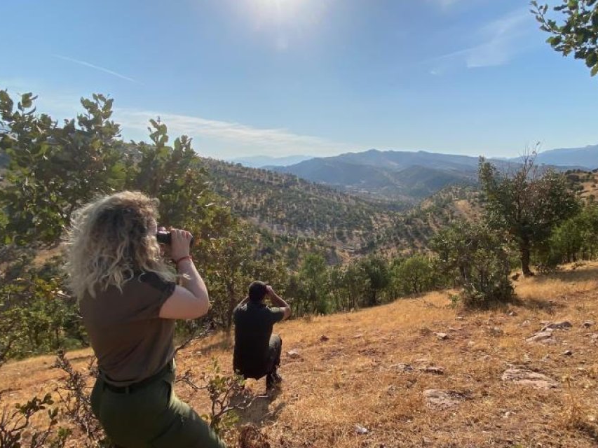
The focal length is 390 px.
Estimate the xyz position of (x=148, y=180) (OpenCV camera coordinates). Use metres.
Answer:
(-1.83, -0.53, 4.91)

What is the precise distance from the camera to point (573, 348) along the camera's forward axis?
22.0 feet

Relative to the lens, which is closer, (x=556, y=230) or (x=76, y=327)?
(x=556, y=230)

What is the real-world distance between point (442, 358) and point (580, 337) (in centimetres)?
272

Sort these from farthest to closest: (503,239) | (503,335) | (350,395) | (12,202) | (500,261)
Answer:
(503,239), (500,261), (503,335), (350,395), (12,202)

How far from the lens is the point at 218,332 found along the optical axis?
57.1 feet

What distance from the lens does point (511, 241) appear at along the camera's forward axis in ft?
66.7

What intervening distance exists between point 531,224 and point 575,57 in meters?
18.4

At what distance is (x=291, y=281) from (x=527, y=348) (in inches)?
1352

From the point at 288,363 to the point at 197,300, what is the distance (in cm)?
684

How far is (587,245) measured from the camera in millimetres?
31987

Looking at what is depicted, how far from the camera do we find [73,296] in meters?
3.49

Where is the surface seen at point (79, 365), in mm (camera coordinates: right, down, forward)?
(-7892, 5110, 14700)

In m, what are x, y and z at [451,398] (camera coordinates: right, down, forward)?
(2.11, 2.42, 5.33)

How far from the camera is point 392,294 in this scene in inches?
1957

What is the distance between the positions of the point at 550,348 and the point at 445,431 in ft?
12.3

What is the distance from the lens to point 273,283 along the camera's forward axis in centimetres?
2720

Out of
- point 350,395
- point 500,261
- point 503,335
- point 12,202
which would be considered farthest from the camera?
point 500,261

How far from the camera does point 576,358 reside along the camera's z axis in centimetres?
621

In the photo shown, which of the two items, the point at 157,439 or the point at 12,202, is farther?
the point at 12,202

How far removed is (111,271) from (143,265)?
0.18 metres

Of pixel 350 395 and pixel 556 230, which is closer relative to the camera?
pixel 350 395

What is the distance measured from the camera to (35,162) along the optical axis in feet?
14.1
